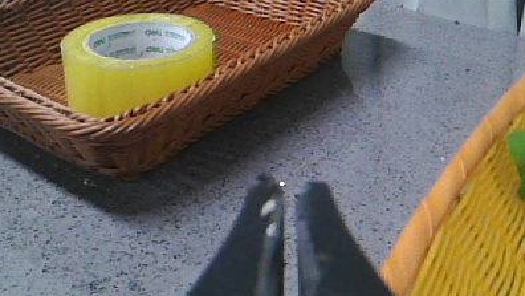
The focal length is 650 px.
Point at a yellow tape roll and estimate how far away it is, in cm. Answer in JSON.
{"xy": [125, 63], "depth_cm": 43.8}
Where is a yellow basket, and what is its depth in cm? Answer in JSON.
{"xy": [513, 286], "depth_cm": 32.3}
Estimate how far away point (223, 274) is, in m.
0.083
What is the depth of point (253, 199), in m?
0.105
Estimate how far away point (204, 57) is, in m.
0.457
